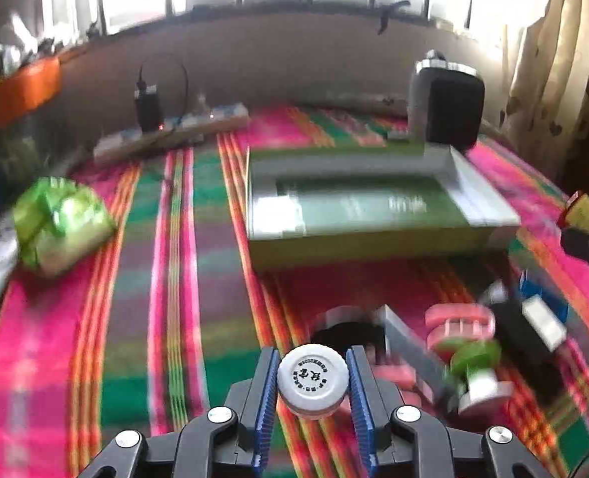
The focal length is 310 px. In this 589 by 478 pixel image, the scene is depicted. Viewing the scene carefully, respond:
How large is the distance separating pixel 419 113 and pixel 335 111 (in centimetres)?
21.0

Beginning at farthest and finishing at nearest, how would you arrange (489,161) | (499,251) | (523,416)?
(489,161)
(499,251)
(523,416)

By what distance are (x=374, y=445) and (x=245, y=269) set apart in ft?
0.591

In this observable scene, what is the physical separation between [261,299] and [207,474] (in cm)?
15.9

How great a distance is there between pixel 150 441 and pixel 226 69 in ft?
2.047

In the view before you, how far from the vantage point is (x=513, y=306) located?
165mm

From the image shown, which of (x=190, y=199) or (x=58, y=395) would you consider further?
(x=190, y=199)

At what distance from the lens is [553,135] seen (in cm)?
66.3

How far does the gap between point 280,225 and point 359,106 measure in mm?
376

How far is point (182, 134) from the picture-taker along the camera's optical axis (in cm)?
43.2

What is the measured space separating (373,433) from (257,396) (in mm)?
36

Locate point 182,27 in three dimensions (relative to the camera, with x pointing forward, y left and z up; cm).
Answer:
(46.8, 21.8, 41.8)

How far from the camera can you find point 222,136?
444mm

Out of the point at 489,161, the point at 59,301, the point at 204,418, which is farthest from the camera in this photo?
the point at 489,161

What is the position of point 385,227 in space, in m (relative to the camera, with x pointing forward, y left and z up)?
(0.212, -0.064, 0.009)

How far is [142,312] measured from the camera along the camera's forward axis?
0.660 ft

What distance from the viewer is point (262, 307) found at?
20.4 centimetres

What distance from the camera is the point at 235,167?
356 mm

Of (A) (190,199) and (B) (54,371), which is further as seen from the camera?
(A) (190,199)

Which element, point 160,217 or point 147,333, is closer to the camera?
point 147,333

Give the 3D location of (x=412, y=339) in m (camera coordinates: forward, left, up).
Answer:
(0.172, -0.073, -0.061)

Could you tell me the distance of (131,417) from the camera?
0.142 meters

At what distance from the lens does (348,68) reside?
1.918 feet
